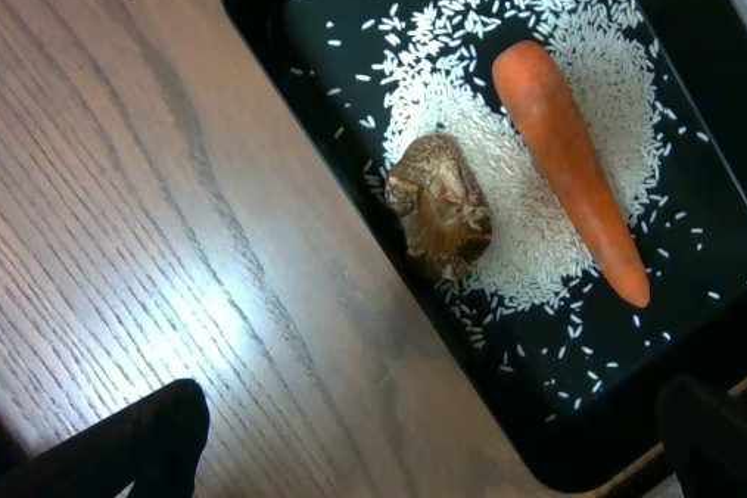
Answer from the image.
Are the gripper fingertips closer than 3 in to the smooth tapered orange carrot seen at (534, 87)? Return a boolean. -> false
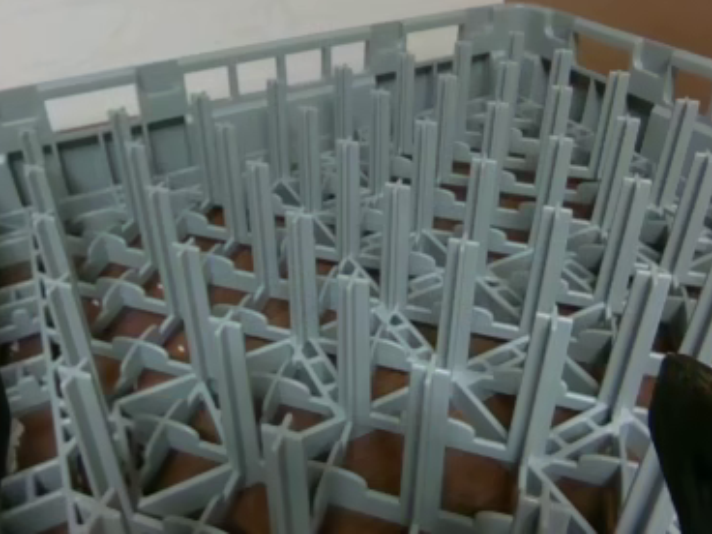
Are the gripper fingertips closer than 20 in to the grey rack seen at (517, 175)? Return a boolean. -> true
